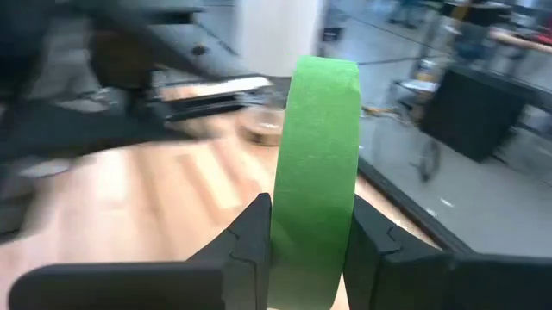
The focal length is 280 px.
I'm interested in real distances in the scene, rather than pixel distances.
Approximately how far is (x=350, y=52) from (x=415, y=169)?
8.637 feet

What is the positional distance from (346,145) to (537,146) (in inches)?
120.78

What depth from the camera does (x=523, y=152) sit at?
90.25 inches

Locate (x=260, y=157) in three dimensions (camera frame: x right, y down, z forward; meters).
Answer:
(-0.027, 0.001, 0.608)

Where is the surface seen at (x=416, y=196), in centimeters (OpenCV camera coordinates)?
(93.6, 26.4, 183.0)

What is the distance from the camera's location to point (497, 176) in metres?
2.09

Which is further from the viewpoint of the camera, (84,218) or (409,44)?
(409,44)

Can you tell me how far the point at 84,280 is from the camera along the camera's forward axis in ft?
0.12

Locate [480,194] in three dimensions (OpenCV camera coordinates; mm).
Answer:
(1428, 259, 1911)

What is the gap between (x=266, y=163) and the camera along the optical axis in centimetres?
59.4

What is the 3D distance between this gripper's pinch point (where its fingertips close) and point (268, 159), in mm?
494

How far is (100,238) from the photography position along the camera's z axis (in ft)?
1.35

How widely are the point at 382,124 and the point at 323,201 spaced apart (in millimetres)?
2685

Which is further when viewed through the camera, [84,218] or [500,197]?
[500,197]

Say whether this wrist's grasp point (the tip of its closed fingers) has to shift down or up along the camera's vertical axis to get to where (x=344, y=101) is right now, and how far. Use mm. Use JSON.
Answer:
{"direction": "up", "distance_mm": 37}

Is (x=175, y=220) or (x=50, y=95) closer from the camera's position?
(x=50, y=95)

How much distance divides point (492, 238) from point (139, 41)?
2.06 meters

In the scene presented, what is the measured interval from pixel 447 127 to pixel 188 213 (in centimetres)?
247.1

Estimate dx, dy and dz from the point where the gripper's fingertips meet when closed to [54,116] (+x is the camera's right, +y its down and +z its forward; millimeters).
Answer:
(-106, -36, 12)

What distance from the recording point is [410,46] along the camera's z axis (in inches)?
183.37

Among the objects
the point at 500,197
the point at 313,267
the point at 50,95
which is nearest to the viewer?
the point at 313,267

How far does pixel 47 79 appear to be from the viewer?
127mm

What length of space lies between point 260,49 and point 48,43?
1.369 feet

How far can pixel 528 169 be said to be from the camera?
2.20 meters

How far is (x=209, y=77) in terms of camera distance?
159 millimetres

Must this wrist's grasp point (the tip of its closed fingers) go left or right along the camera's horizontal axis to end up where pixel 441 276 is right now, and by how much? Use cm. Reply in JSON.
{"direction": "right", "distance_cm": 1.6}

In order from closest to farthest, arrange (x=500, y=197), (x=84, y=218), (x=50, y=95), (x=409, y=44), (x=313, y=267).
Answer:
(x=313, y=267)
(x=50, y=95)
(x=84, y=218)
(x=500, y=197)
(x=409, y=44)
